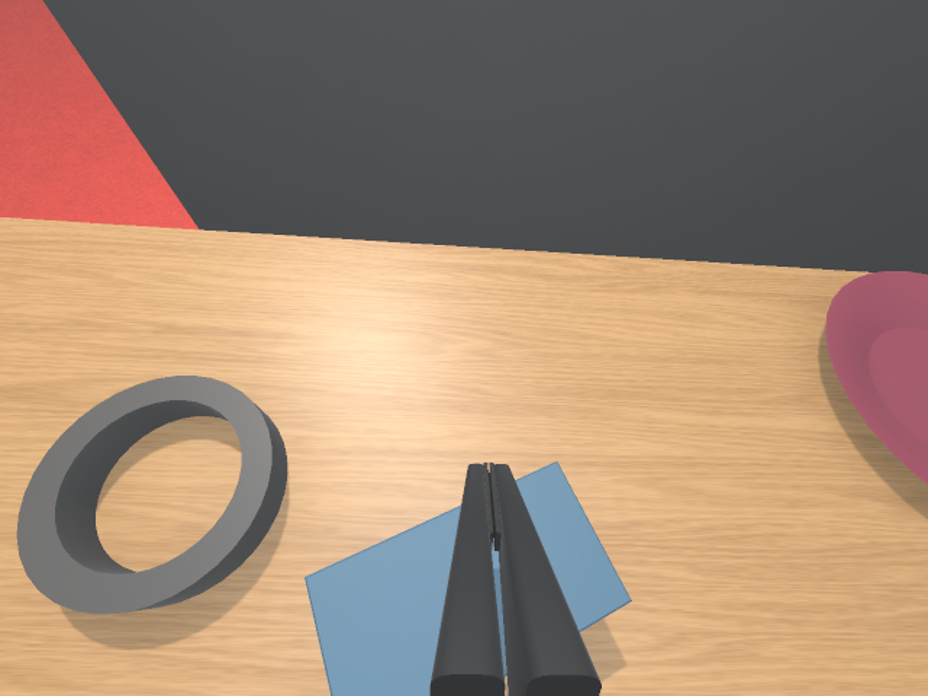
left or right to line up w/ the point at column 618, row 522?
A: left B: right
B: right
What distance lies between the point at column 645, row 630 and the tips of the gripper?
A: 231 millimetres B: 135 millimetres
B: 135 millimetres
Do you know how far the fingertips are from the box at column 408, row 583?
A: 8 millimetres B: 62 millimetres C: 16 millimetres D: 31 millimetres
B: 62 millimetres
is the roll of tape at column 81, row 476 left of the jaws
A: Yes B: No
A: Yes
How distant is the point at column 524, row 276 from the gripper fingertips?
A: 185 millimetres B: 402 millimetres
A: 185 millimetres
